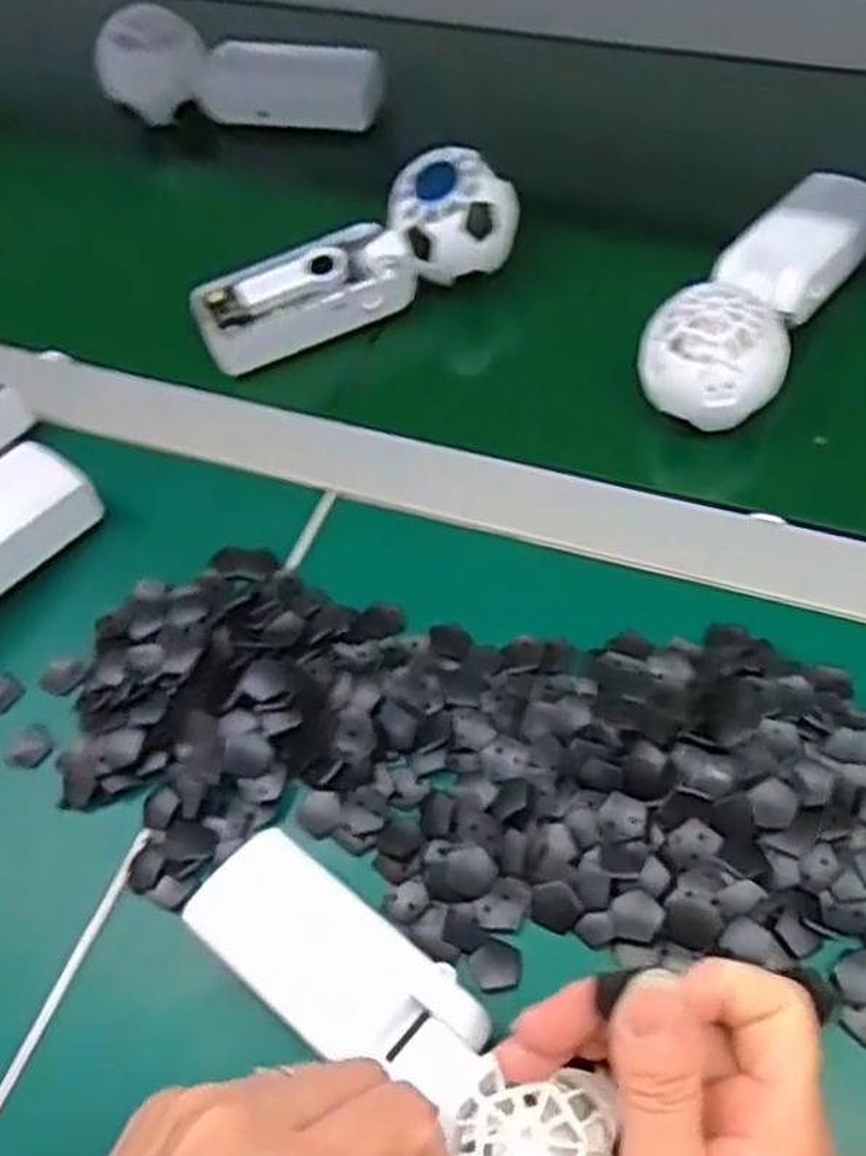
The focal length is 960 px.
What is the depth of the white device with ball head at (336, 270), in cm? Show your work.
Endpoints: (196, 328), (514, 188)
Actual size ≈ 17.9 cm
Size in the image = √((514 - 196)² + (328 - 188)²) = 347 px
Distance = focal length · actual size / size in the image = 960 · 17.9 / 347 = 49.5 cm
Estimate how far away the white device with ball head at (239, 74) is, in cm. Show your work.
Endpoints: (94, 54), (377, 112)
Actual size ≈ 17.7 cm
Size in the image = √((377 - 94)² + (112 - 54)²) = 289 px
Distance = focal length · actual size / size in the image = 960 · 17.7 / 289 = 58.8 cm
